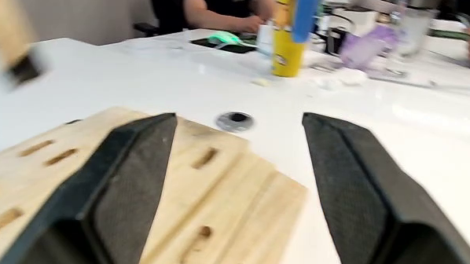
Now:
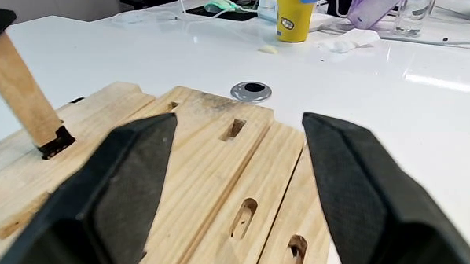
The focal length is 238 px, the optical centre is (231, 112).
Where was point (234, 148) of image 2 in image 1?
[202, 175]
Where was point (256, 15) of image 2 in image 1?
[255, 49]
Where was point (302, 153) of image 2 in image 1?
[264, 184]
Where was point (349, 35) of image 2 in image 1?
[338, 74]
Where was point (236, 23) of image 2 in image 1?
[235, 55]
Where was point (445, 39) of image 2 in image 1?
[432, 82]
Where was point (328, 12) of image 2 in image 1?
[325, 50]
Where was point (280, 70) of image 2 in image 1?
[268, 103]
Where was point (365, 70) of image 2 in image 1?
[350, 108]
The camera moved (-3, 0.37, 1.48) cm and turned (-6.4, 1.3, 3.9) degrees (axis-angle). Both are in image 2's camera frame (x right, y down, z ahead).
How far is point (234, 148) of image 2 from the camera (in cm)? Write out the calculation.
Match in image 1: (202, 175)
Lens distortion: small
Corrected for the turn = (202, 175) rotated by (6.4, -1.3, -3.9) degrees = (201, 149)
Parallax in x = 201 − 234 = -33 px
Pixels from centre = 201 − 231 = -30 px
Depth = (focal length × move right − pixels from centre × move ahead) / parallax = (238 × (-3) − (-30) × 1.48) / (-33) = (-714 − (-44.4)) / (-33) = -669.6 / (-33) = 20.3 cm
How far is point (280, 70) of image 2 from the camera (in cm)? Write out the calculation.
Match in image 1: (268, 103)
Lens distortion: small
Corrected for the turn = (268, 103) rotated by (6.4, -1.3, -3.9) degrees = (261, 74)
Parallax in x = 261 − 280 = -19 px
Pixels from centre = 261 − 231 = 30 px
Depth = (focal length × move right − pixels from centre × move ahead) / parallax = (238 × (-3) − 30 × 1.48) / (-19) = (-714 − 44.4) / (-19) = -758.4 / (-19) = 39.9 cm
